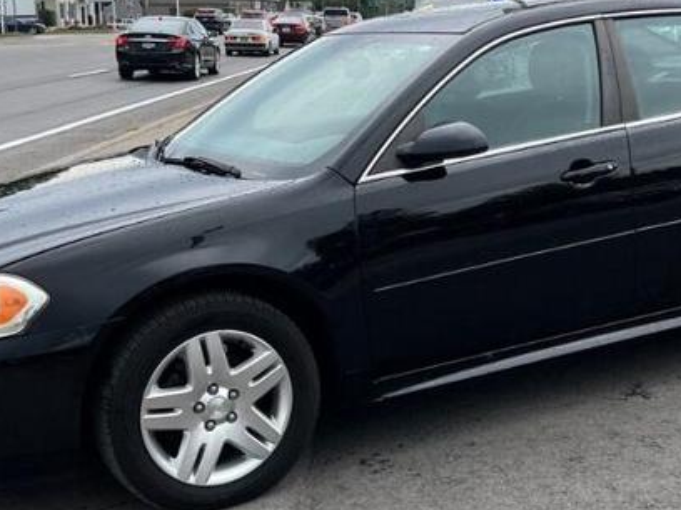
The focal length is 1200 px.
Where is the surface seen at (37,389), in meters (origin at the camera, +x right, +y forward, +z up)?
(-0.88, 3.59, -0.39)

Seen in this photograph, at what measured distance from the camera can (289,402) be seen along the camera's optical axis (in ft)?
12.7

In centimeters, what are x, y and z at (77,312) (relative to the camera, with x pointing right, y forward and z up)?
(-77, 360, -17)

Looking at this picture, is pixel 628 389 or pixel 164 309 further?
pixel 628 389

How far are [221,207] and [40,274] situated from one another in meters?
0.60

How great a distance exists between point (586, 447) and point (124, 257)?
1712 mm

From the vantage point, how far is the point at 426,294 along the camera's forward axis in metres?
4.11

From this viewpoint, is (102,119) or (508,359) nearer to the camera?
(508,359)

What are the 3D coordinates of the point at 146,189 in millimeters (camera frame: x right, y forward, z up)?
(-673, 4230, 230)

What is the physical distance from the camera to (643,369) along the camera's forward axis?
4923mm

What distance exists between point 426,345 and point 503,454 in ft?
1.51

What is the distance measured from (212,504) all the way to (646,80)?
7.72ft

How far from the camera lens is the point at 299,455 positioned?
403cm

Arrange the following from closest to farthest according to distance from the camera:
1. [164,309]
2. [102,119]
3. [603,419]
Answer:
[164,309], [603,419], [102,119]

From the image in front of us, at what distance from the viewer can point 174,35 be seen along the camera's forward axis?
26529 millimetres

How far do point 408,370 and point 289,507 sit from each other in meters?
0.64

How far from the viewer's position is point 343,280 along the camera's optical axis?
3.97 metres

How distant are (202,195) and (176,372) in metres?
0.63

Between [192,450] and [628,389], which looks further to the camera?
[628,389]

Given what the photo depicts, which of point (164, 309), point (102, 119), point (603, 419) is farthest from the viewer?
point (102, 119)

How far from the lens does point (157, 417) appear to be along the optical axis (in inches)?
145

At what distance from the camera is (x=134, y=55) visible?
2618 cm

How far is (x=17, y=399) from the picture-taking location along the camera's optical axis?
11.8 ft
